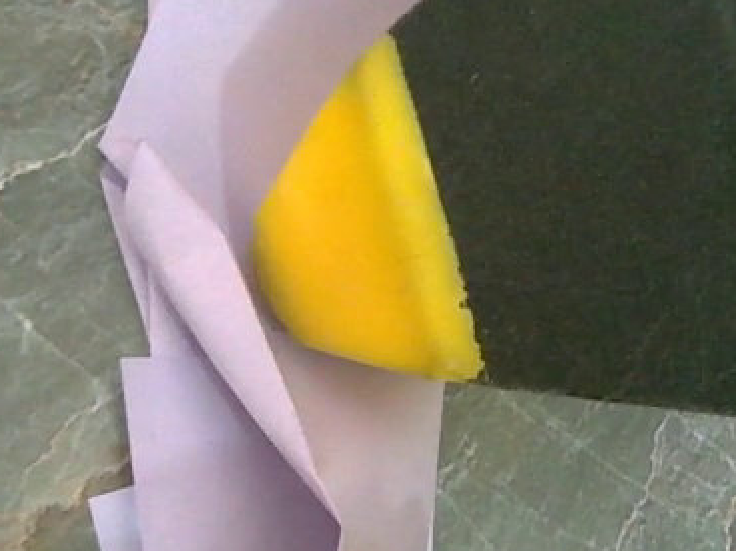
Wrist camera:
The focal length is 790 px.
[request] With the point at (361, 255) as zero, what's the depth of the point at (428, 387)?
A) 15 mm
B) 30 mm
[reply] B)
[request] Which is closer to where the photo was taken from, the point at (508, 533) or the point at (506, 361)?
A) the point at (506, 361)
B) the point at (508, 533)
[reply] A)
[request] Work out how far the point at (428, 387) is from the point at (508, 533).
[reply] 24 mm
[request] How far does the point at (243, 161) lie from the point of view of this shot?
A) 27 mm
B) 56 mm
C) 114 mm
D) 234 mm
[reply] C)
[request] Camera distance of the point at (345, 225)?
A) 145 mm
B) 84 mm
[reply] B)
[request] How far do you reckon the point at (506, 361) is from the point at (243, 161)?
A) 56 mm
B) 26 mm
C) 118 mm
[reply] A)
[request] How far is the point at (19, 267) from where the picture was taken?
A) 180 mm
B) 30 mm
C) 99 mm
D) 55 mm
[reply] C)
